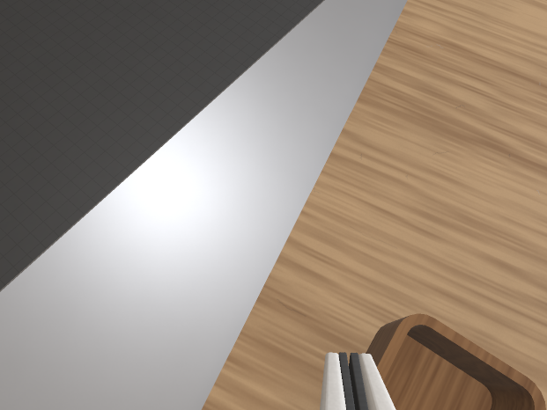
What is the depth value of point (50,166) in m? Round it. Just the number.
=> 1.06
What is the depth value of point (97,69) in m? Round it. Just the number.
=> 1.19
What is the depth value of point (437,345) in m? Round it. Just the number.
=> 0.18
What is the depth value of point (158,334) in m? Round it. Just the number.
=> 0.20
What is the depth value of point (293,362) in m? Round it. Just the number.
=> 0.19
